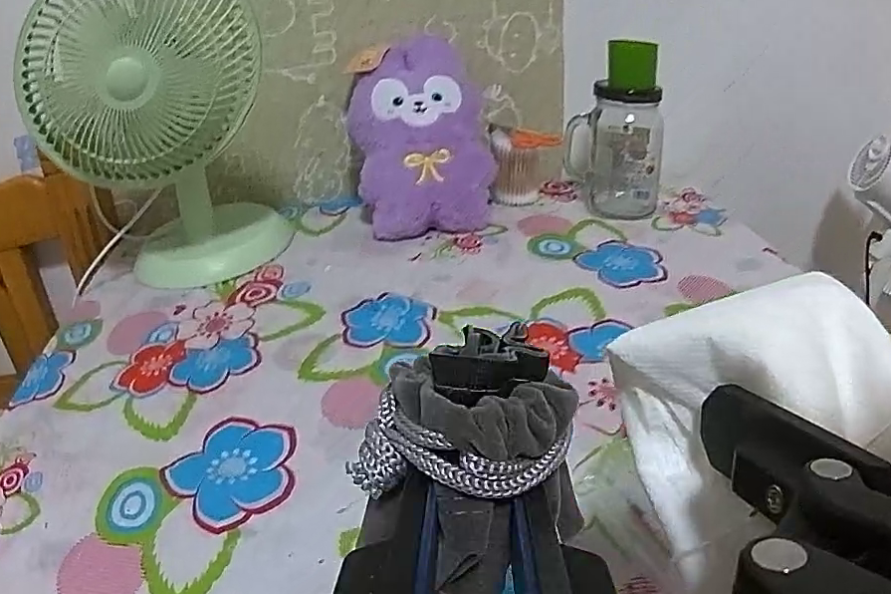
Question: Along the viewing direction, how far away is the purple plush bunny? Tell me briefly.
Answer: That's 0.575 m.

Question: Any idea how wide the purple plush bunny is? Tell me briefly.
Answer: Approximately 0.125 m.

